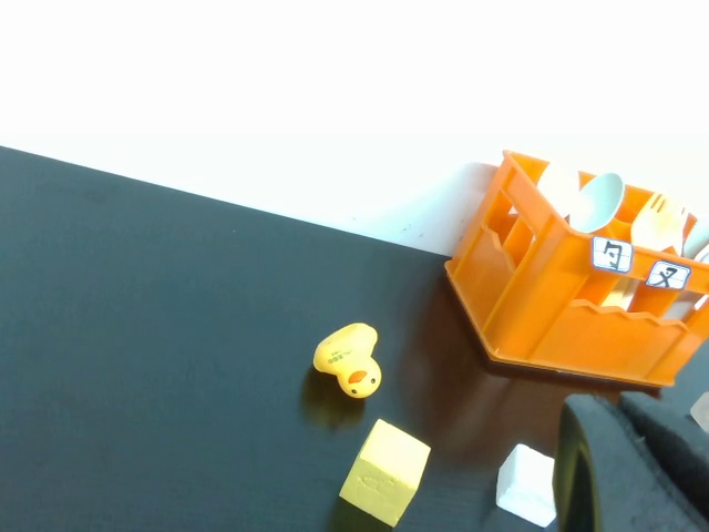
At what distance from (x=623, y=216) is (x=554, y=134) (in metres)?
0.109

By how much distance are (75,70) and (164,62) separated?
0.230 ft

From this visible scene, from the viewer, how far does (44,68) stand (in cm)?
53.6

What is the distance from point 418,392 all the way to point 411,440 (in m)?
0.102

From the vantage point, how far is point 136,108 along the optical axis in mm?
565

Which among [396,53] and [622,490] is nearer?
[622,490]

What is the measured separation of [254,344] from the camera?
0.481 m

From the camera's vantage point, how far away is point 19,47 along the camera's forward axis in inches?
20.67

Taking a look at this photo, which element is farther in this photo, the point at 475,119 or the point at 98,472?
the point at 475,119

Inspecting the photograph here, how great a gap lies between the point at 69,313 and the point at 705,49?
57.1 centimetres

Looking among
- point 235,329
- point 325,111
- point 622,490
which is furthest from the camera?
point 325,111

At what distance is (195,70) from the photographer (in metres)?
0.552

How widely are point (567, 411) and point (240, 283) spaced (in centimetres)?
44.5

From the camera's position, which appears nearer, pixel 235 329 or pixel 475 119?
pixel 235 329

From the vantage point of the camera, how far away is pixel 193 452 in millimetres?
385

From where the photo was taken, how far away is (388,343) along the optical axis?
539mm

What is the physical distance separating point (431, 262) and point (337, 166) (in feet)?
0.466

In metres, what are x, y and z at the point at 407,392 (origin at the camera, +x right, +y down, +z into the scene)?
(0.042, 0.087, 0.497)

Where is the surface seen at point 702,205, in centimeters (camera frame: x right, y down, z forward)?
(36.8, -7.3, 70.3)

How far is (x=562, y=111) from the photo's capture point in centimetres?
61.4

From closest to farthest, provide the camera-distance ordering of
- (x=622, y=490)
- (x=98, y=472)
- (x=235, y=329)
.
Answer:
(x=622, y=490) < (x=98, y=472) < (x=235, y=329)

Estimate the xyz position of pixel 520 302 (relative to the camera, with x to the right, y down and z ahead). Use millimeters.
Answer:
(137, 21, 540)

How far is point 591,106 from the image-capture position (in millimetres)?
616
